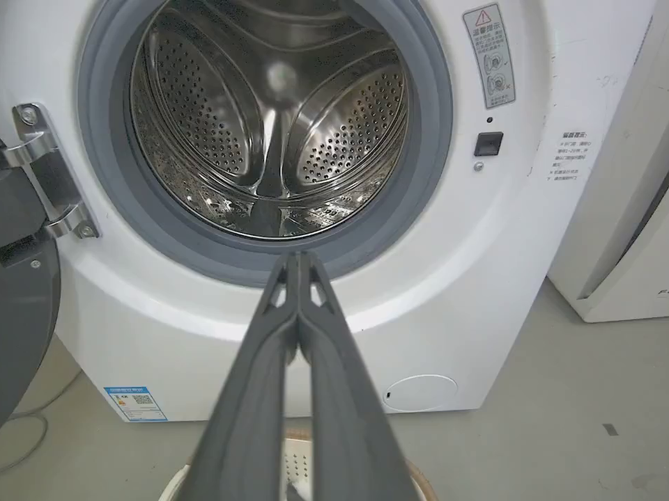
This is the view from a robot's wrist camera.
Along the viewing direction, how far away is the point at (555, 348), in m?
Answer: About 0.724 m.
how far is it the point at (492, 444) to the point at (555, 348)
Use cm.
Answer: About 26.8 cm.
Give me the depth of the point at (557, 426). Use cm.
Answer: About 59.9 cm.
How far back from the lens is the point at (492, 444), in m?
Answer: About 0.576 m.
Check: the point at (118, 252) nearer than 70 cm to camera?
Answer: Yes.
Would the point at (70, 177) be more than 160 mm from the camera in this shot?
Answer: Yes.
